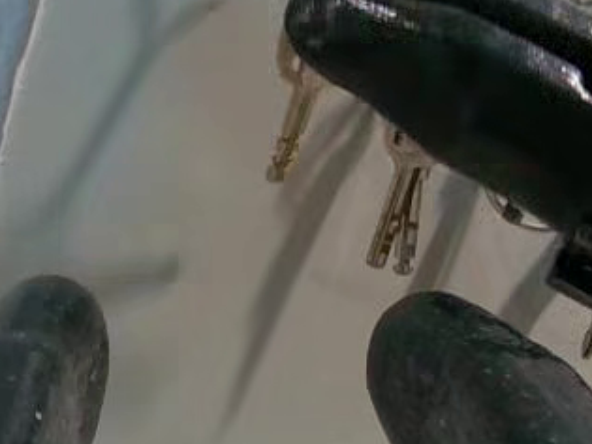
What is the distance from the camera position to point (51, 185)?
184mm

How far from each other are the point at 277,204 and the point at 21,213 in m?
0.075

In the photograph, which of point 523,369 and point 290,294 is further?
point 290,294

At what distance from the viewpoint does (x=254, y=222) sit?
22.3 cm

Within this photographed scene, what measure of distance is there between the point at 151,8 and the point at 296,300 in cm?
10.4

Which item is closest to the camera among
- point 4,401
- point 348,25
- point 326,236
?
point 4,401

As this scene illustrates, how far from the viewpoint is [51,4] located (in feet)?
0.555

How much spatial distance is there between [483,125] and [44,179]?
104 millimetres

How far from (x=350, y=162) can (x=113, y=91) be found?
0.080m

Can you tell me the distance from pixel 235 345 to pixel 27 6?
12.0 cm

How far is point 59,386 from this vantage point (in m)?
0.071

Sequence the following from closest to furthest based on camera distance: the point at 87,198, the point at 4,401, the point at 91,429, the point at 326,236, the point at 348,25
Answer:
the point at 4,401 → the point at 91,429 → the point at 348,25 → the point at 87,198 → the point at 326,236

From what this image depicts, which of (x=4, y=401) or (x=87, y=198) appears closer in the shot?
(x=4, y=401)

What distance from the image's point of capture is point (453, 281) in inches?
11.07

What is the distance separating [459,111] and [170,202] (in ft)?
0.291

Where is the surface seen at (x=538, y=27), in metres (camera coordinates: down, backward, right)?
(-0.035, -0.147, 0.043)

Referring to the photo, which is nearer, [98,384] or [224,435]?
[98,384]

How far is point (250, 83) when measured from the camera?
203 millimetres

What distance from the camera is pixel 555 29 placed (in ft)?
0.481

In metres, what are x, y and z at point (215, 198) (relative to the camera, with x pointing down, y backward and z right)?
(-0.006, -0.212, -0.023)

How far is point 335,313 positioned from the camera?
25.6 centimetres

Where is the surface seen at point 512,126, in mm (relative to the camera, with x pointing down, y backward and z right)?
(-17, -142, 38)

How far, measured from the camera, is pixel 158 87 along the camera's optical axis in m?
0.189
